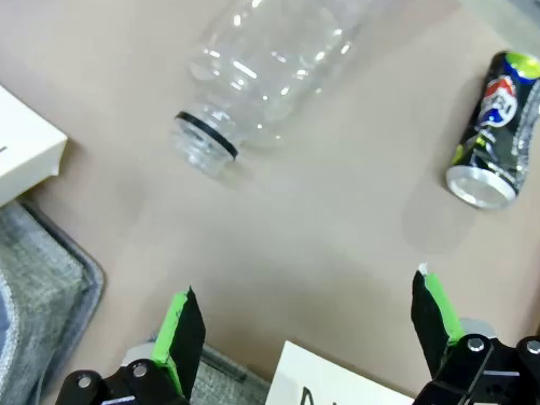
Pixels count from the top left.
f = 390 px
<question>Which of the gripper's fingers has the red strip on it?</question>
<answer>Neither has a red strip; the strips on both fingers are bright green.</answer>
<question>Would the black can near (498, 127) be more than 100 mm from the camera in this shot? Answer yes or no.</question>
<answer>yes</answer>
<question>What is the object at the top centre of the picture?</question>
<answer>It is a clear plastic bottle lying on its side with a black ring around its neck.</answer>
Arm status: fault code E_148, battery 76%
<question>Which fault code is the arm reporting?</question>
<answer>The arm is reporting fault code E_148.</answer>
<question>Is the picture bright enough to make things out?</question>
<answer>Yes, the scene is brightly lit and the objects on the surface are easy to see.</answer>
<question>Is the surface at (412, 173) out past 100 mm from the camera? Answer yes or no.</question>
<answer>yes</answer>
